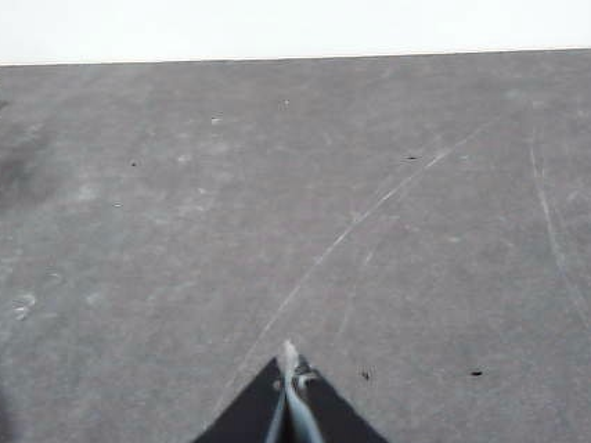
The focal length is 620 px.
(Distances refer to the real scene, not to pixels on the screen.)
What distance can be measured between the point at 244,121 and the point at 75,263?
253mm

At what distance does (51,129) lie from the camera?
591mm

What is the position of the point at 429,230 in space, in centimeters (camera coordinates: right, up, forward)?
(8.9, -0.6, 41.4)

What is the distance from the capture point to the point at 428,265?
38.0 cm

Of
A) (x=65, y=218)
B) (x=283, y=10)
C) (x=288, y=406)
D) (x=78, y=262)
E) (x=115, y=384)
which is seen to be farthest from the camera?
(x=283, y=10)

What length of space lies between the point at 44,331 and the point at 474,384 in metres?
0.23

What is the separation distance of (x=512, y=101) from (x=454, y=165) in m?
0.16

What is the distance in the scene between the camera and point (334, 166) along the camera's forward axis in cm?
50.4

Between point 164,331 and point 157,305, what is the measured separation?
0.02 meters

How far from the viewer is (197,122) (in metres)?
0.59

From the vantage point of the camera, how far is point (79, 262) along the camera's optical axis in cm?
39.4

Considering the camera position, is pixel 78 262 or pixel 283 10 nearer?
pixel 78 262

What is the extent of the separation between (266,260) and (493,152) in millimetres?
234

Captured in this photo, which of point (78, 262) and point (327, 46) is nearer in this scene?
point (78, 262)

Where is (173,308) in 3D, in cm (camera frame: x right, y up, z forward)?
(-6.9, -4.9, 35.0)

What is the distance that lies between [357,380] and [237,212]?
0.18 meters

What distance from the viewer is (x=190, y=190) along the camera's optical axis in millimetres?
475

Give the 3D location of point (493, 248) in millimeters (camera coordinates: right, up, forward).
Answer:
(124, -17, 394)

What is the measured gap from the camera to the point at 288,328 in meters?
0.33

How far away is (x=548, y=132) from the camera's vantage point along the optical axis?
54.8cm

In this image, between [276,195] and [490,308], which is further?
[276,195]

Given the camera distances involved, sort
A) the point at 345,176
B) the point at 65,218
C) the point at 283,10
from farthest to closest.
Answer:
the point at 283,10
the point at 345,176
the point at 65,218

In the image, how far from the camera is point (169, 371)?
1.005ft
